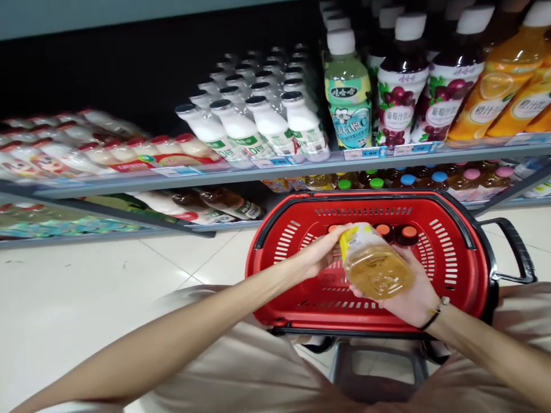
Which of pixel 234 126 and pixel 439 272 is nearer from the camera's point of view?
pixel 234 126

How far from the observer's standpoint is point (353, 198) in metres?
0.439

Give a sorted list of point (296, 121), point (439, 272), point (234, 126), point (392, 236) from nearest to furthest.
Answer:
point (296, 121), point (234, 126), point (439, 272), point (392, 236)

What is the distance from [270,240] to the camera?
1.622 feet

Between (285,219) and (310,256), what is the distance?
0.238m

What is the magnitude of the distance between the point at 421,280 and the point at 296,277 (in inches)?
7.02

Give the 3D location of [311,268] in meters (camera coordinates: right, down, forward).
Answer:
(0.053, 0.129, 0.290)

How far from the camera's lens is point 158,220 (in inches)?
36.30

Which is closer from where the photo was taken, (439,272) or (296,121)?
(296,121)

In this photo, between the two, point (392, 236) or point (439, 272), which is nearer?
point (439, 272)

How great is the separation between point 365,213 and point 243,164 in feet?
1.135

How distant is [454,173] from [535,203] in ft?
1.225

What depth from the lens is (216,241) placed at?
1.019 meters

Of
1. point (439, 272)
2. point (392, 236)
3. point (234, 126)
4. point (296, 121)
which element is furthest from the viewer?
point (392, 236)

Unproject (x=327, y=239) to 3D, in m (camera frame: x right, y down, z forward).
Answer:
(0.083, 0.075, 0.302)

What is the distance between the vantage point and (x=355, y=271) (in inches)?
8.09

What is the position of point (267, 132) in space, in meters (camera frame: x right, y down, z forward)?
(-0.010, -0.155, 0.318)

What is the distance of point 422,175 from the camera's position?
448mm

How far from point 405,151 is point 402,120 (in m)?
0.076

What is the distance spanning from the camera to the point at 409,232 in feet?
1.358

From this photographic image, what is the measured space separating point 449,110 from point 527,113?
129 millimetres

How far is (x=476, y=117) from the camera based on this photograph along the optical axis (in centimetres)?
18.5

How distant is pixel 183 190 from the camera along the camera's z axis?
69.1 cm
